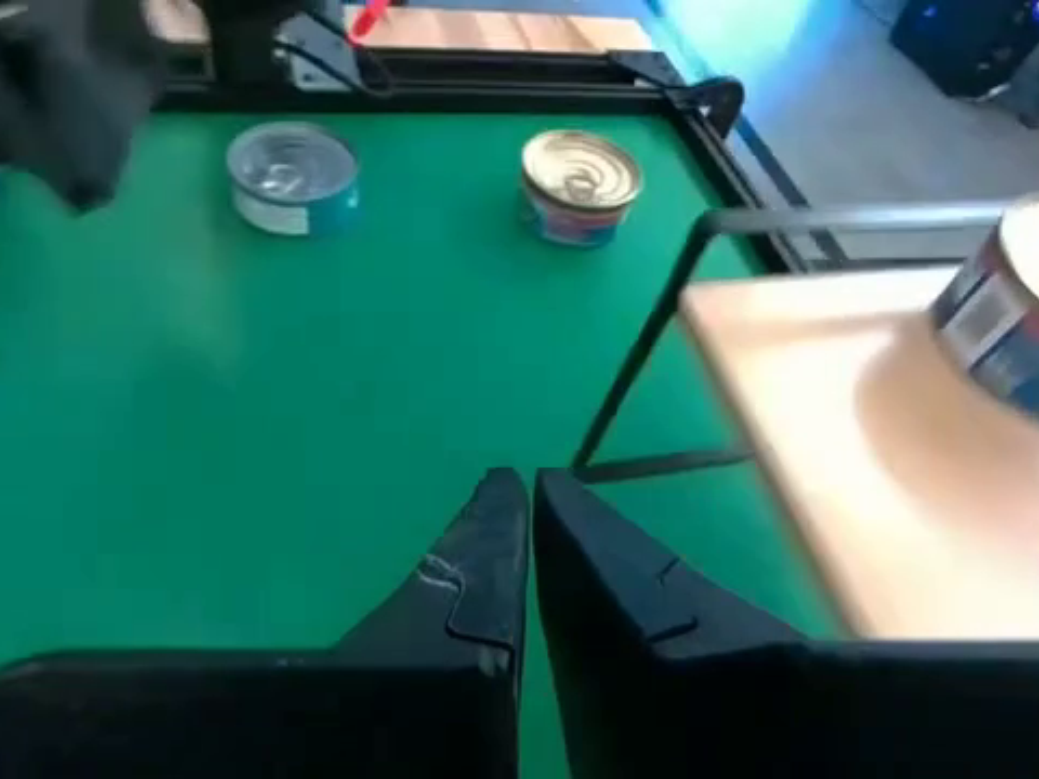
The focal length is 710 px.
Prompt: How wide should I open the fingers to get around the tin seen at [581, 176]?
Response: 8.2 centimeters

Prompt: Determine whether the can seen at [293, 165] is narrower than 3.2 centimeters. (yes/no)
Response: no

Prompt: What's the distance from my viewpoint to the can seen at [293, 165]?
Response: 46.4 centimeters

